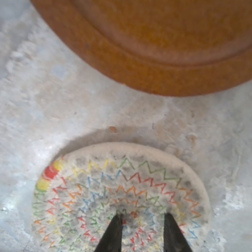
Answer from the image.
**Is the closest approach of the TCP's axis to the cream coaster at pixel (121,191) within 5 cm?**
yes

